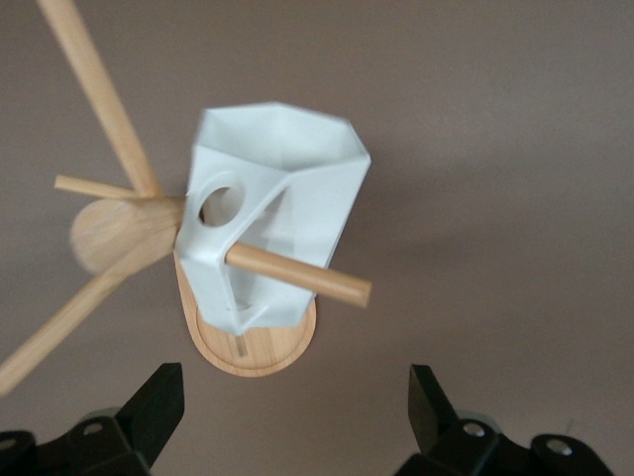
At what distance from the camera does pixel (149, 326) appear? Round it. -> 16 in
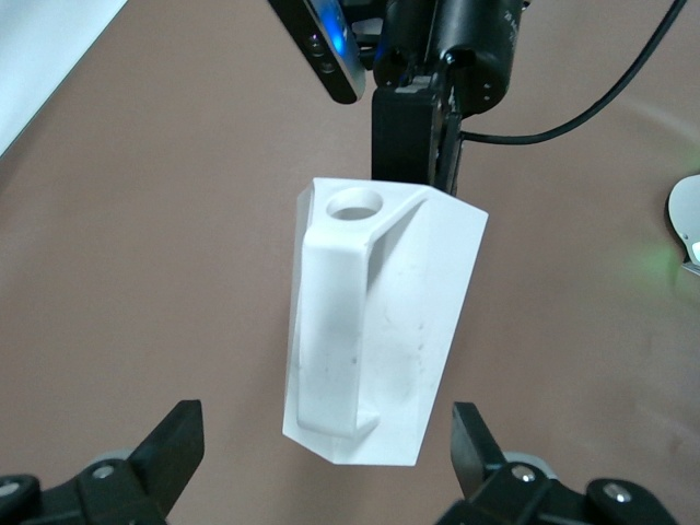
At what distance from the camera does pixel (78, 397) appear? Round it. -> 20 in
